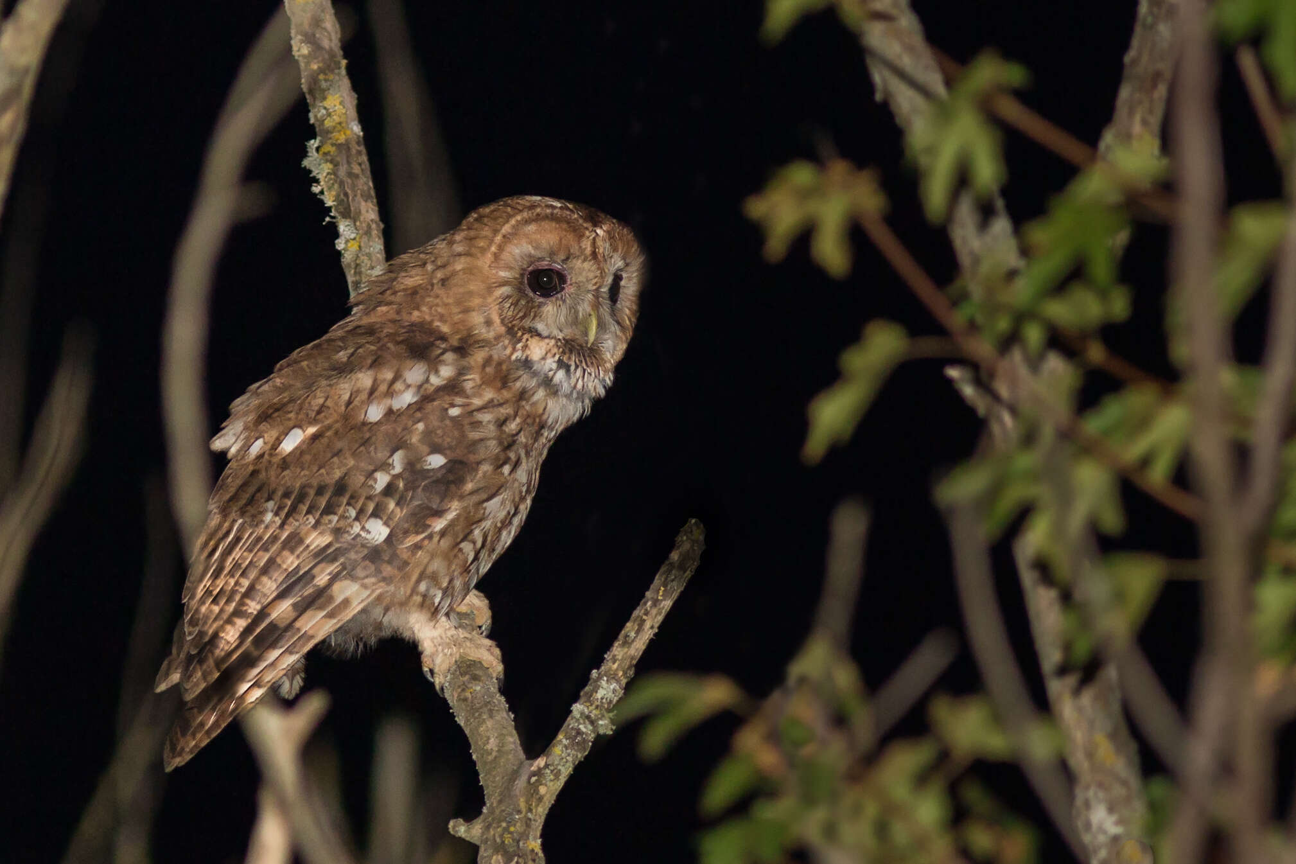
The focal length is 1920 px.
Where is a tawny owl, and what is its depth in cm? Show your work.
Location: (398, 453)
Edges: (165, 757), (600, 212)
Span in pixels = √((600 − 165)² + (757 − 212)²) = 697 px
Actual span ≈ 36.0 cm
Distance from the camera = focal length × actual span / span in pixels = 1920 × 36.0 / 697 = 99.2 cm
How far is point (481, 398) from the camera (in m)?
1.002
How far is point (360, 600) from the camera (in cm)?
96.8
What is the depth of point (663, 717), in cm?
61.3
